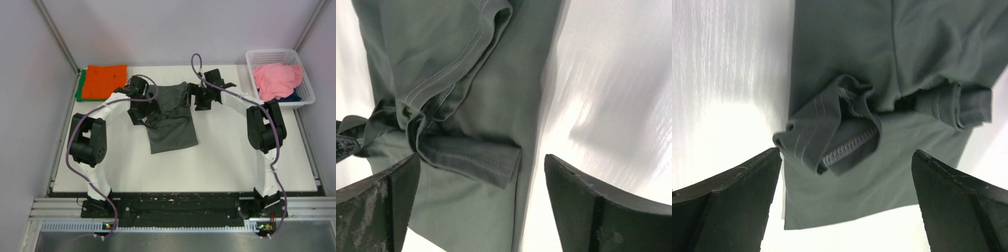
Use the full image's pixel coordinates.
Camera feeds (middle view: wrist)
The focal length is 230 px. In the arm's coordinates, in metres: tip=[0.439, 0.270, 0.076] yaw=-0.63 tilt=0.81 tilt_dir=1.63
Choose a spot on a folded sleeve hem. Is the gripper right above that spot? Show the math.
Folded sleeve hem: pixel (469, 160)
Going straight down, the gripper lands at: (514, 139)
Gap right in the image ~ -0.033 m
Gap up in the image ~ -0.021 m
Image right, in the arm's axes = (cos(yaw), sin(yaw)) = (cos(-0.63), sin(-0.63)) = (0.808, -0.589)
Image up, in the arm's axes = (-sin(yaw), cos(yaw)) = (0.589, 0.808)
Move = gap right * image right + gap up * image up = -0.033 * (0.808, -0.589) + (-0.021) * (0.589, 0.808) = (-0.039, 0.002) m
New position = tip + move = (0.439, 0.270) + (-0.039, 0.002) = (0.400, 0.272) m
Length of the move = sqrt((-0.039)**2 + 0.002**2) = 0.039 m
Lined up (within 0.02 m)? 0.039 >= 0.02, so no
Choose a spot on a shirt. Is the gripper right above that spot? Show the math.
Shirt: pixel (476, 105)
Going straight down, the gripper lands at: (514, 139)
Gap right in the image ~ -0.037 m
Gap up in the image ~ 0.025 m
Image right, in the arm's axes = (cos(yaw), sin(yaw)) = (cos(-0.63), sin(-0.63)) = (0.808, -0.589)
Image up, in the arm's axes = (-sin(yaw), cos(yaw)) = (0.589, 0.808)
Move = gap right * image right + gap up * image up = -0.037 * (0.808, -0.589) + 0.025 * (0.589, 0.808) = (-0.015, 0.042) m
New position = tip + move = (0.439, 0.270) + (-0.015, 0.042) = (0.424, 0.312) m
Length of the move = sqrt((-0.015)**2 + 0.042**2) = 0.045 m
Lined up (within 0.02 m)? 0.045 >= 0.02, so no
